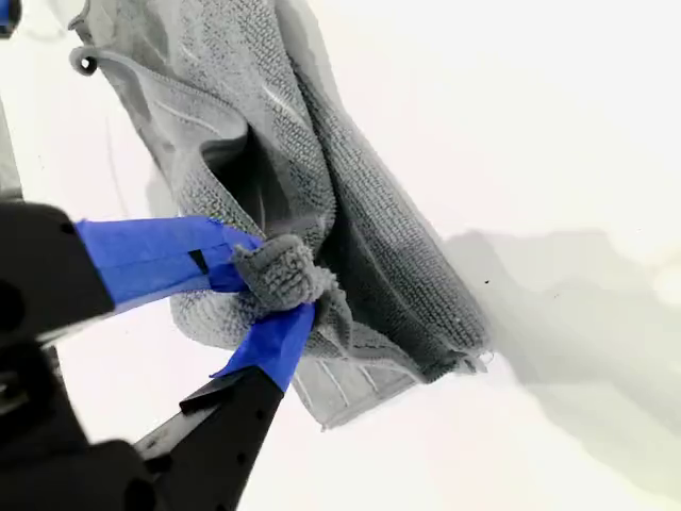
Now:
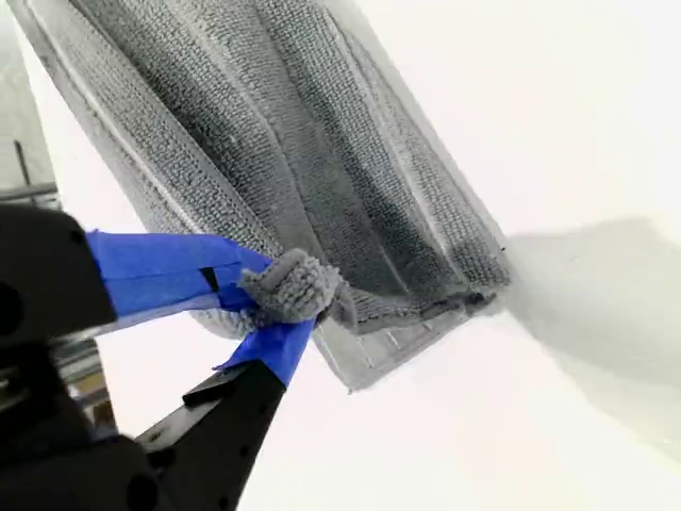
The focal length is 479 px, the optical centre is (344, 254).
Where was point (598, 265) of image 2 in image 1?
[591, 316]
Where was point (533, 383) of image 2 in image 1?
[519, 430]
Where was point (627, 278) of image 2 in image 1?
[620, 331]
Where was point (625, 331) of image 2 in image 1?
[615, 384]
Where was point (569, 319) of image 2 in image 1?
[559, 369]
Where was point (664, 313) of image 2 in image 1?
[656, 369]
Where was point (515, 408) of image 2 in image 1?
[499, 453]
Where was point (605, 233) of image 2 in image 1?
[600, 285]
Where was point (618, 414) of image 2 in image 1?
[604, 466]
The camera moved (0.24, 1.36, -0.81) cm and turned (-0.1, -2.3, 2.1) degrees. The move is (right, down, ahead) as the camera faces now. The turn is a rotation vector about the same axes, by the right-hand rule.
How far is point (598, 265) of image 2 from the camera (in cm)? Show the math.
Match in image 1: (591, 316)
Lens distortion: small
Without the rotation = (591, 316) rotated by (0.1, 2.3, -2.1) degrees = (618, 307)
Shift in y = 307 - 265 = 42 px
Pixels from centre = 307 - 254 = 53 px
Depth = (focal length * move down - pixels from centre * move ahead) / shift = (479 * 1.36 - 53 * (-0.81)) / 42 = (651.44 - (-42.93)) / 42 = 694.37 / 42 = 16.5 cm
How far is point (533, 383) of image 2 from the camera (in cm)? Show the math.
Match in image 1: (519, 430)
Lens distortion: small
Without the rotation = (519, 430) rotated by (0.1, 2.3, -2.1) degrees = (547, 425)
Shift in y = 425 - 383 = 42 px
Pixels from centre = 425 - 254 = 171 px
Depth = (focal length * move down - pixels from centre * move ahead) / shift = (479 * 1.36 - 171 * (-0.81)) / 42 = (651.44 - (-138.51)) / 42 = 789.95 / 42 = 18.8 cm
